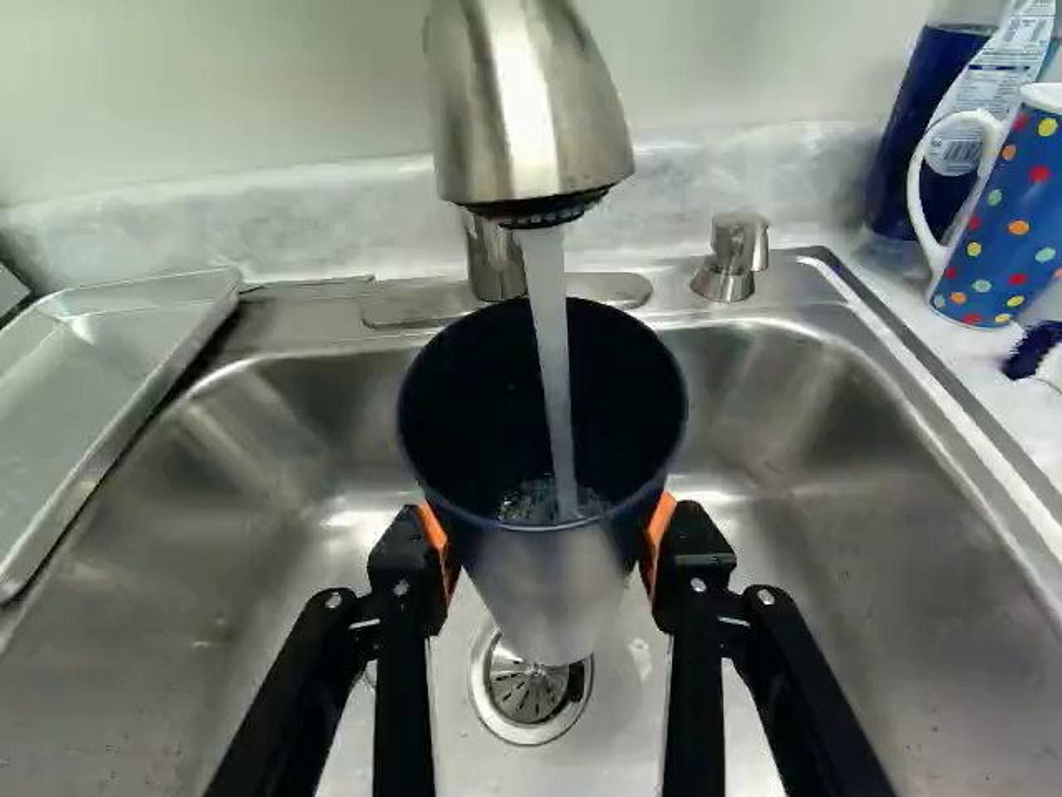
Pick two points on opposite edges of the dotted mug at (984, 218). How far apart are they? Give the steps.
True size ≈ 14.6 cm
Edges: (984, 110), (984, 327)
Size in pixels = 327 - 110 = 217 px
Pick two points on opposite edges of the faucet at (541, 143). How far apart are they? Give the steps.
True size ≈ 4.9 cm
Edges: (435, 152), (629, 136)
Size in pixels = sqrt((629 - 435)^2 + (152 - 136)^2) = 195 px
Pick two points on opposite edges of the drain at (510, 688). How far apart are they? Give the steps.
True size ≈ 10.4 cm
Edges: (470, 676), (583, 710)
Size in pixels = sqrt((583 - 470)^2 + (710 - 676)^2) = 118 px
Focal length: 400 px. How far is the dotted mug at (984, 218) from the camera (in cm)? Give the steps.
Depth = focal length * true size / size in pixels = 400 * 14.6 / 217 = 26.9 cm
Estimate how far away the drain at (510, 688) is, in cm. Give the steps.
Depth = focal length * true size / size in pixels = 400 * 10.4 / 118 = 35.3 cm
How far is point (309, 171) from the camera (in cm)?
35.8
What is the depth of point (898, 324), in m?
0.305
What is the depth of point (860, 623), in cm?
30.0
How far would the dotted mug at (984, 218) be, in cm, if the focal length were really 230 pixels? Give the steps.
Depth = focal length * true size / size in pixels = 230 * 14.6 / 217 = 15.5 cm
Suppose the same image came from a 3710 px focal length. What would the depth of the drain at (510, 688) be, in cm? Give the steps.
Depth = focal length * true size / size in pixels = 3710 * 10.4 / 118 = 327.0 cm
